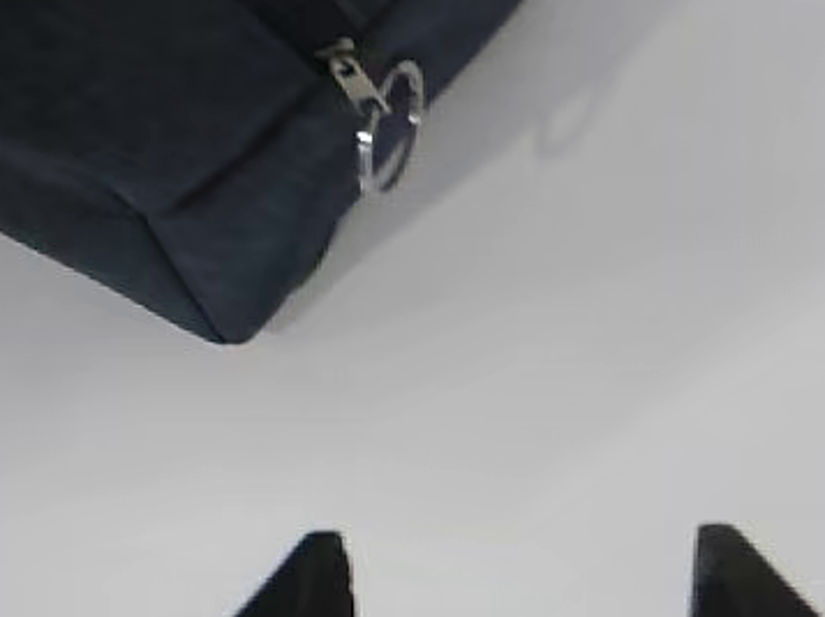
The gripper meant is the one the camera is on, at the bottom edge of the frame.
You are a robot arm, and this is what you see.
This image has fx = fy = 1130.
Input: Measured only along the gripper's pointing direction, how far away from the fingertips is the bag at <151, 63>?
Output: 3.8 inches
Input: left or right for the bag at <151, 63>
Output: left
Input: How much higher or lower than the tool line is the bag at <151, 63>, as seen by the wrist camera?
Output: up by 1.6 inches
